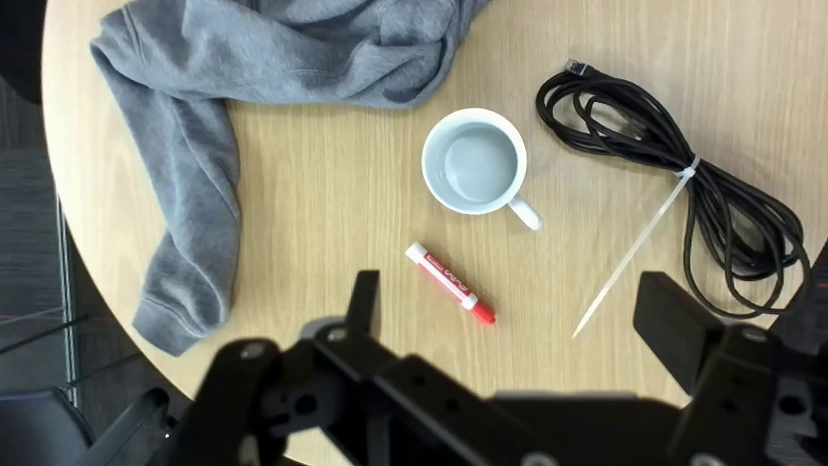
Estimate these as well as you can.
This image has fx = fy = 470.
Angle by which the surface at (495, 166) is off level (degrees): 5 deg
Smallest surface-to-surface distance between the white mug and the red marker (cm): 6.3 centimeters
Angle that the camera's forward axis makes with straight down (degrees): 13 deg
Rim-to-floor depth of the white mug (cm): 8.6 centimeters
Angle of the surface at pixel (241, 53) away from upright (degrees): 70 deg
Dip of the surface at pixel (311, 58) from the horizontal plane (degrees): 28 deg
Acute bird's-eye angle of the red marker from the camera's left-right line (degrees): 41 deg
